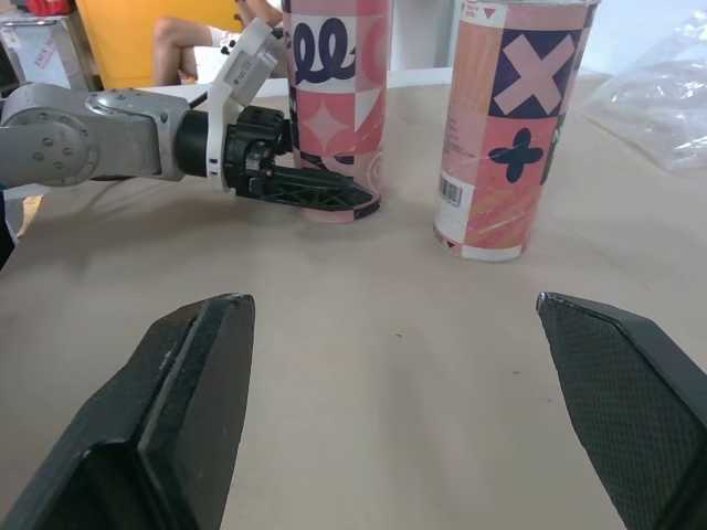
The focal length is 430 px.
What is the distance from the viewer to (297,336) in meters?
0.222

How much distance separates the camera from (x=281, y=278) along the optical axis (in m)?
0.260

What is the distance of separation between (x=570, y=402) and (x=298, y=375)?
134 mm

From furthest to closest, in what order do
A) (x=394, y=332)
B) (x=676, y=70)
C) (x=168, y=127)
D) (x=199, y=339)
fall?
(x=676, y=70) > (x=168, y=127) > (x=394, y=332) > (x=199, y=339)

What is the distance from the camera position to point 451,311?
236mm

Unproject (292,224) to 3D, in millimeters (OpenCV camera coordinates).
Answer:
(-46, -31, 311)

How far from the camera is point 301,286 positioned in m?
0.254

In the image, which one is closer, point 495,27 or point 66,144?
point 495,27

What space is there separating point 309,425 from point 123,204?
0.250 meters

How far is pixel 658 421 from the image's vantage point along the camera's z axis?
0.064 metres

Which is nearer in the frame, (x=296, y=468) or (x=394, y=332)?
(x=296, y=468)

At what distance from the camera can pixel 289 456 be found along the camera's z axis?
6.65 inches

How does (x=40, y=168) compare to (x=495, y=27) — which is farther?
(x=40, y=168)

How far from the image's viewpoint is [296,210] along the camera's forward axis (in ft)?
1.073

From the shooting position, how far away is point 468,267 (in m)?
0.268

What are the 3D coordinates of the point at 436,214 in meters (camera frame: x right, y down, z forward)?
(0.054, -0.036, 0.295)

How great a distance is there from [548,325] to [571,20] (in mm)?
174

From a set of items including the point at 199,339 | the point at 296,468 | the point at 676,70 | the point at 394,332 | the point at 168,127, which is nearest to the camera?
the point at 199,339

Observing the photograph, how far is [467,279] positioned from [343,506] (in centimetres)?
14.8

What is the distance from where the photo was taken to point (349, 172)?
30.4cm

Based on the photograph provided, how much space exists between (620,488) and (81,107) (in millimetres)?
336

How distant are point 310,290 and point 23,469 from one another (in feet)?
0.482

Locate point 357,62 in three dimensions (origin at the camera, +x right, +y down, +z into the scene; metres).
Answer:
(0.000, -0.125, 0.262)
